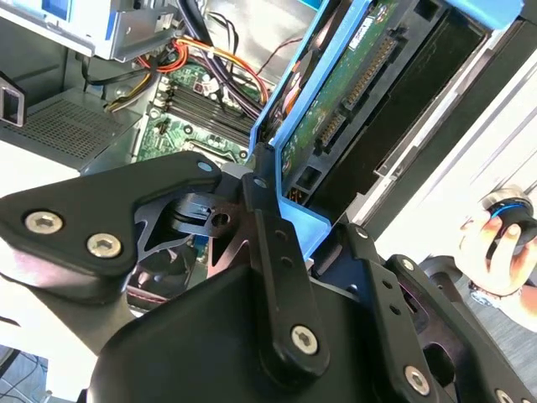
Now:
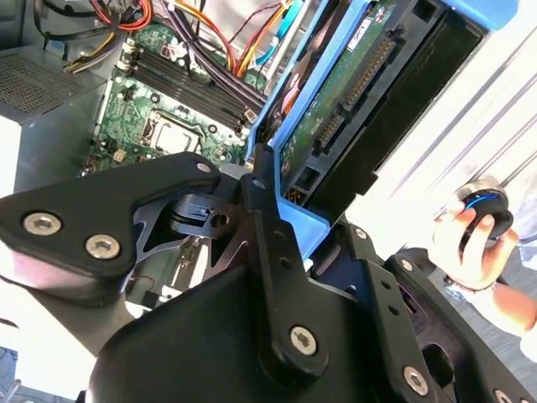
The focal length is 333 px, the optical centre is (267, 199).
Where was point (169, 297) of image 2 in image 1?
hidden
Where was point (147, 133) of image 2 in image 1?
hidden
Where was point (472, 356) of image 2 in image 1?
on the gripper
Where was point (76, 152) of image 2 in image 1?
hidden
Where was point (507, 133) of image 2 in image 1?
[529, 143]
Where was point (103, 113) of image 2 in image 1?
[139, 146]
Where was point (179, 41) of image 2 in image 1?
[211, 77]
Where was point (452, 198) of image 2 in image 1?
[477, 207]
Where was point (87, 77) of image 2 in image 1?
[125, 114]
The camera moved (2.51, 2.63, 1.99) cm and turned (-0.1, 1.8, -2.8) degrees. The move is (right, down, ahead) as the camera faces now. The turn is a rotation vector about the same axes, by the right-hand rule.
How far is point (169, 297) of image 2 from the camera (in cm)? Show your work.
Same point in image 1: hidden, so can't triangulate
Depth by eye ≈ 40.3 cm
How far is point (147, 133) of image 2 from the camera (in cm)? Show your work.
Same point in image 1: hidden, so can't triangulate
Depth by eye ≈ 40.9 cm
